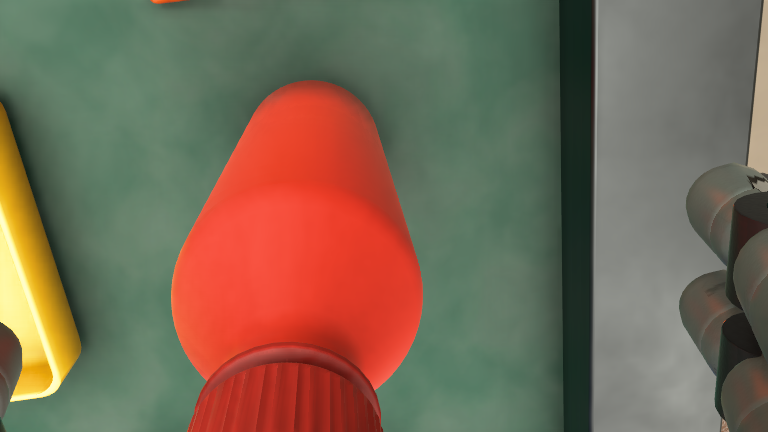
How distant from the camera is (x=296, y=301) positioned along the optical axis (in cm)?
10.6

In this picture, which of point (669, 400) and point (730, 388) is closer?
point (730, 388)

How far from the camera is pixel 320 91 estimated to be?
0.222m

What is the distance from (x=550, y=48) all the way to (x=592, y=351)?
12.3 centimetres

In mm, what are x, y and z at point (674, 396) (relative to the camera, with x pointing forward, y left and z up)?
(272, -123, -77)

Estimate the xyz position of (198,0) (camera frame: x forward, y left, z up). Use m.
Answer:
(0.234, 0.068, 0.079)

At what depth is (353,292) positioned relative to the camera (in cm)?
11.1

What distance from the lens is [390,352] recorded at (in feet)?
0.393

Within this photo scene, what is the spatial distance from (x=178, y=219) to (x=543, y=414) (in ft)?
0.640

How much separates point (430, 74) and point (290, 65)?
0.178ft

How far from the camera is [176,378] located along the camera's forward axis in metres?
0.289

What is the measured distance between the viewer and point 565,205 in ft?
0.876

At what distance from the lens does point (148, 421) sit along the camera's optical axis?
0.296 m

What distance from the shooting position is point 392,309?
119 mm

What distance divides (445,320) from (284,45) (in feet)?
0.453

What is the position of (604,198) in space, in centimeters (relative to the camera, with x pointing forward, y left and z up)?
(23.7, -8.2, 0.6)

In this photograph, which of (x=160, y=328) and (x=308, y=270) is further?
(x=160, y=328)

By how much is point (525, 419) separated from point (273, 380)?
256 millimetres

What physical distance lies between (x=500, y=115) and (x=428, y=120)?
1.16 inches

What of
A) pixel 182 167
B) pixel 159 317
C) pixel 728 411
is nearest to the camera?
pixel 728 411

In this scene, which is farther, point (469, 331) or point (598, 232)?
point (469, 331)

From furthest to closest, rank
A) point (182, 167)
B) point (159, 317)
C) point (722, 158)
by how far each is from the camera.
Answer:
point (159, 317) > point (182, 167) > point (722, 158)

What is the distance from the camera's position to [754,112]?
40.58 inches
